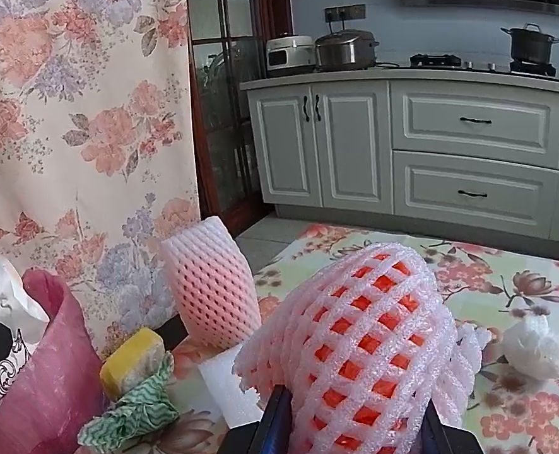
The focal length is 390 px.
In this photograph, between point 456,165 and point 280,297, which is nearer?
point 280,297

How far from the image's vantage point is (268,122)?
197.3cm

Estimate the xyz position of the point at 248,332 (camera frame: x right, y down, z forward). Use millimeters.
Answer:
(-30, 94, 344)

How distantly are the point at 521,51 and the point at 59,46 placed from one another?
66.54 inches

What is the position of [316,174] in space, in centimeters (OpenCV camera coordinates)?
(17.9, -26.3, 194.6)

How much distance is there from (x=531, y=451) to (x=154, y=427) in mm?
281

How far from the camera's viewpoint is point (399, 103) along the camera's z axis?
1563 millimetres

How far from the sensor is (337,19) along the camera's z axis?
2.066 meters

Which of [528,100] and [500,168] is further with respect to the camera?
[500,168]

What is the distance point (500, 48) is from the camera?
1602mm

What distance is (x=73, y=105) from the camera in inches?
20.98

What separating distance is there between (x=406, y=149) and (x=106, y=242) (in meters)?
1.363

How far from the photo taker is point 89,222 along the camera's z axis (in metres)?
0.580

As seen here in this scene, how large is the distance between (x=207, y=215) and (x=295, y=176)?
0.519 metres

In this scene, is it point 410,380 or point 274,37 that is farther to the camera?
point 274,37

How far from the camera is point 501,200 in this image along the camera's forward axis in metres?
1.458

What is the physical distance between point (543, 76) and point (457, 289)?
145.1 cm

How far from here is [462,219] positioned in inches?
62.78

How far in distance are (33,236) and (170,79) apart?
36.4cm

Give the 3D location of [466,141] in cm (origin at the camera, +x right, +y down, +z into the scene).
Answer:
(74.9, -38.3, 145.8)

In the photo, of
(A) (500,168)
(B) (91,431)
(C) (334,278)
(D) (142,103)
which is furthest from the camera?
(A) (500,168)

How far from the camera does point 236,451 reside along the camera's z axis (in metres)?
0.079

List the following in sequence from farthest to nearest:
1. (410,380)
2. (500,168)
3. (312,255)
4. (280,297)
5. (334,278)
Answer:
1. (500,168)
2. (312,255)
3. (280,297)
4. (334,278)
5. (410,380)
